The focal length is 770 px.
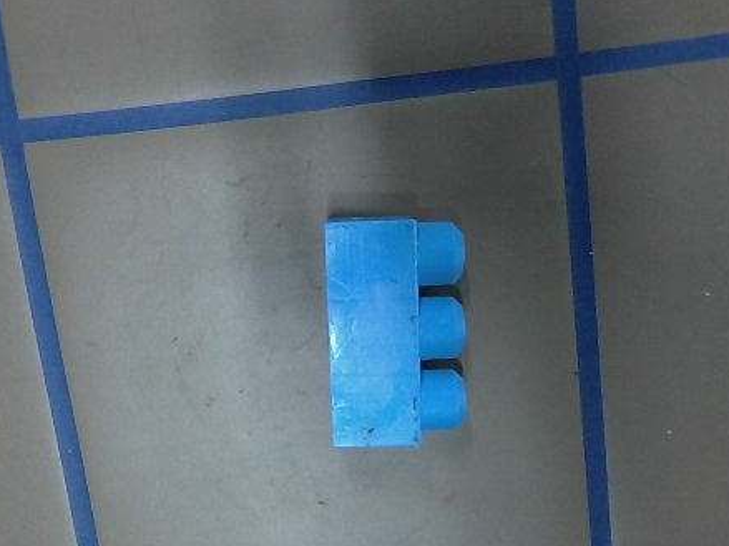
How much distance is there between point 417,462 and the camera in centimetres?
35.5

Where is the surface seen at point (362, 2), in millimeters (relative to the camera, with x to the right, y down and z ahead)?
(-1, -113, 329)

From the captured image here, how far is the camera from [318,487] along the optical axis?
0.355 meters

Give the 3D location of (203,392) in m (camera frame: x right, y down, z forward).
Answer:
(-0.073, 0.055, 0.348)

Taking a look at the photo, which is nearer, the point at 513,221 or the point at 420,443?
the point at 420,443

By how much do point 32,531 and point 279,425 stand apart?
0.128 meters

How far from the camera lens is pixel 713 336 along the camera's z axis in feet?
1.149

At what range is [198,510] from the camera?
0.355 meters

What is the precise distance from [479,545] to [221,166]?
21.2 centimetres

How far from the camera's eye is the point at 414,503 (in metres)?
0.357

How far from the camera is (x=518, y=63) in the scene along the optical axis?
33.3cm

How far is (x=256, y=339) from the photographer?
0.345m

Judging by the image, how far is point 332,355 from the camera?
315mm

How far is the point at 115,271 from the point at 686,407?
0.875ft

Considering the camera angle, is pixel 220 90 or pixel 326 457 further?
pixel 326 457

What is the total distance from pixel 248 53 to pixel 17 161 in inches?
4.33

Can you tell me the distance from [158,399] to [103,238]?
7.6 cm

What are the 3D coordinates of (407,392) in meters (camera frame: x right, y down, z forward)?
(0.018, 0.050, 0.317)

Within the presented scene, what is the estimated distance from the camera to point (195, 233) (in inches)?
13.34

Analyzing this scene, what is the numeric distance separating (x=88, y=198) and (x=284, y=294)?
0.310ft
